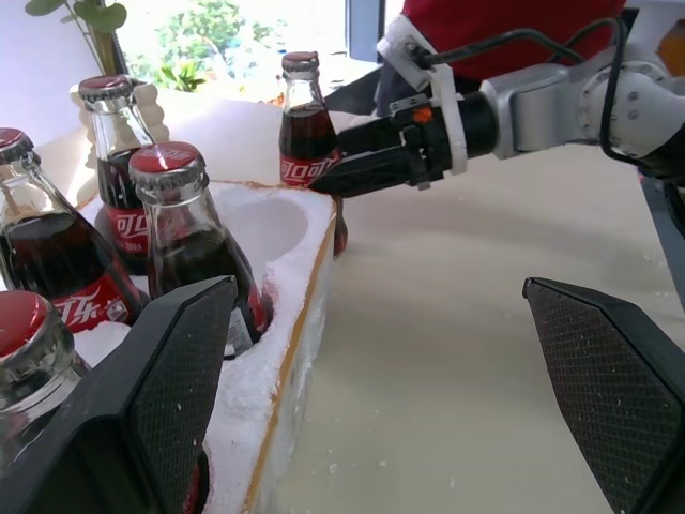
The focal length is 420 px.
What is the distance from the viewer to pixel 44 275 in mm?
197

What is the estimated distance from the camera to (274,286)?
0.231 metres

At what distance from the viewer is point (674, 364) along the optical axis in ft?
0.204

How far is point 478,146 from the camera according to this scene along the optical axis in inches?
12.30

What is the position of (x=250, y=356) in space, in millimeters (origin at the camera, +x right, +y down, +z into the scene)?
(-42, 45, 196)

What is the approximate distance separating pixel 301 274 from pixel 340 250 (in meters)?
0.161

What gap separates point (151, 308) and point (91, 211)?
0.790 ft

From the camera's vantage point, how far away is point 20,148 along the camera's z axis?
18.0 cm

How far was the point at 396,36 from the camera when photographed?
30.4 centimetres

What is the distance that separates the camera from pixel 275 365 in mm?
190

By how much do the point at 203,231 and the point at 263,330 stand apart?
0.062 metres

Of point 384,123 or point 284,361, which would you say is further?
point 384,123

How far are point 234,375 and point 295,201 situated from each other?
0.449ft

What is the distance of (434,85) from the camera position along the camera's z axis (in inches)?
12.18

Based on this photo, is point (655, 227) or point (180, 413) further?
point (655, 227)

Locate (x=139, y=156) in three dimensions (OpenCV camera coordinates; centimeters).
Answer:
(-8.0, -4.1, 16.7)

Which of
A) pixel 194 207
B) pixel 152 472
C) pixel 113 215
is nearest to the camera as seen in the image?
pixel 152 472

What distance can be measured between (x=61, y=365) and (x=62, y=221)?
0.116 metres

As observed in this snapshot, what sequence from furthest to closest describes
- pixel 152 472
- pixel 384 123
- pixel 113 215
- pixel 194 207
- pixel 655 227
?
pixel 655 227
pixel 384 123
pixel 113 215
pixel 194 207
pixel 152 472

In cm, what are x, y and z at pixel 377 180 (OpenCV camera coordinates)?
(2.6, -5.7, 30.6)

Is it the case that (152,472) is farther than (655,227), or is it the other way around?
(655,227)

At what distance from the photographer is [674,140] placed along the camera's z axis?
0.278 m

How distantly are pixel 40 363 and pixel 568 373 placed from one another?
12.0 cm
